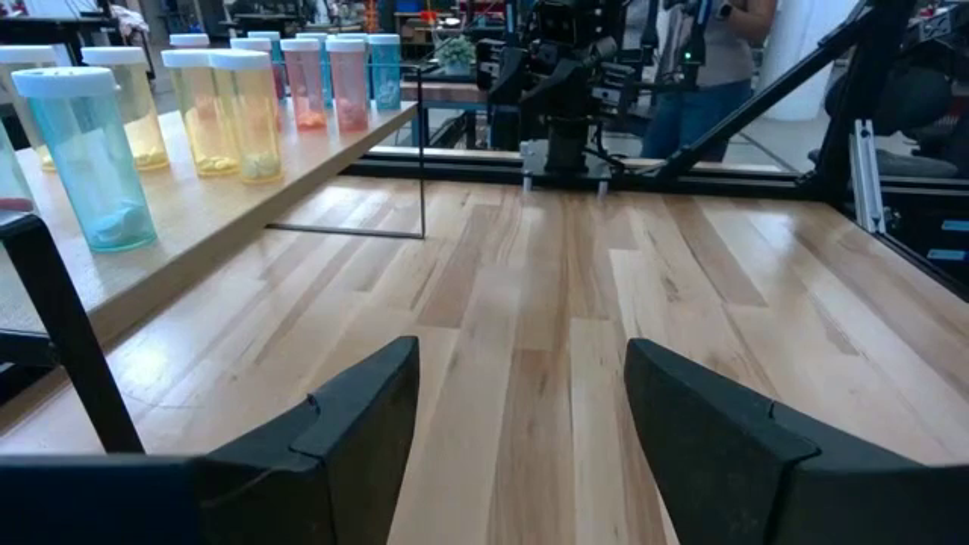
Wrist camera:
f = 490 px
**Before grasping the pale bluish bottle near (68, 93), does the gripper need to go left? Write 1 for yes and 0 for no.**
1

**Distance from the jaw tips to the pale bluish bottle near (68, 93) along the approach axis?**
7.1 cm

